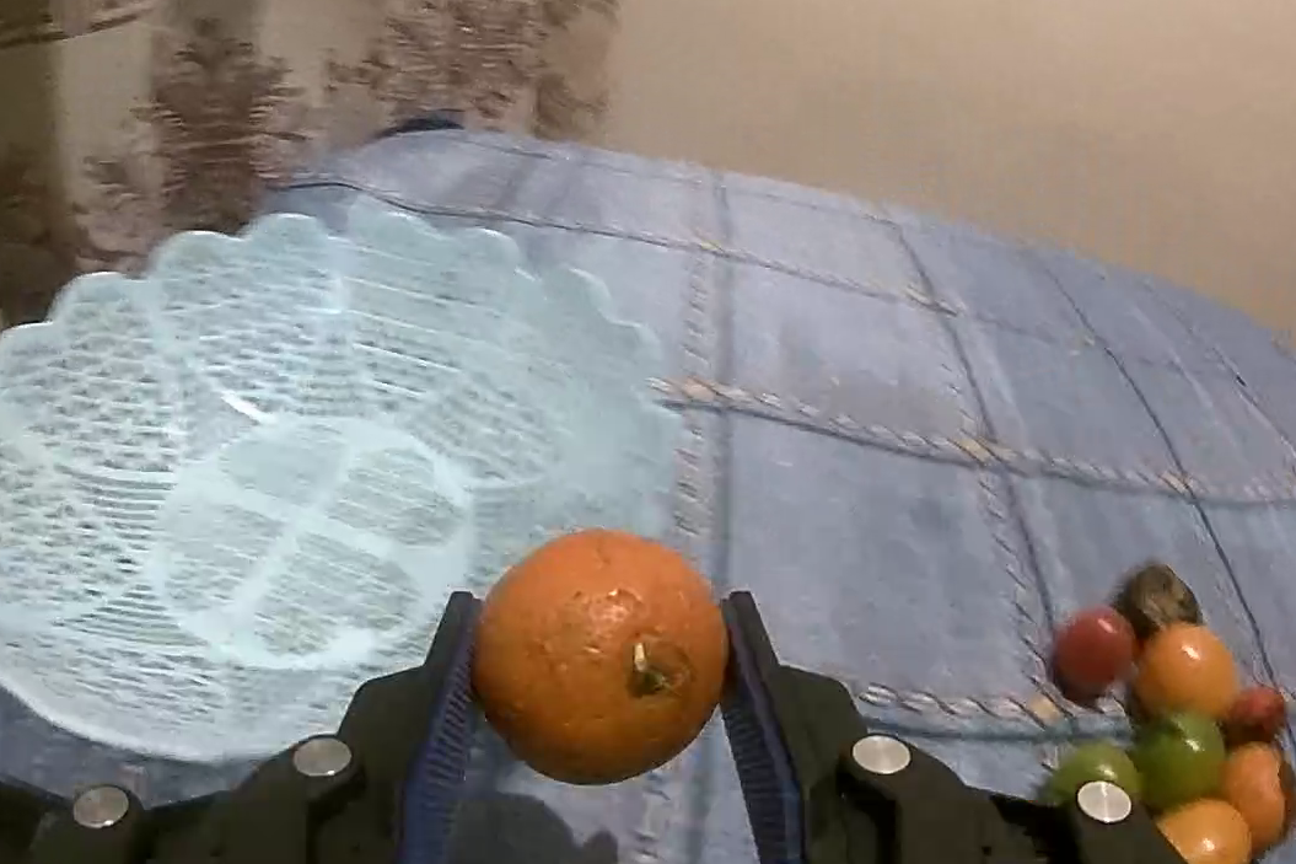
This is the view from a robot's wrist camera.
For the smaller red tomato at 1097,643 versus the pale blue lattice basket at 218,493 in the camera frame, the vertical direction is down.
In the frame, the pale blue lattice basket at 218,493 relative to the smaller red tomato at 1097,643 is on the left.
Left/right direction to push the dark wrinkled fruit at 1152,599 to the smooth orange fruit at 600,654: left.
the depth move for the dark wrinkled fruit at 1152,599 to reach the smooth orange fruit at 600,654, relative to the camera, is closer
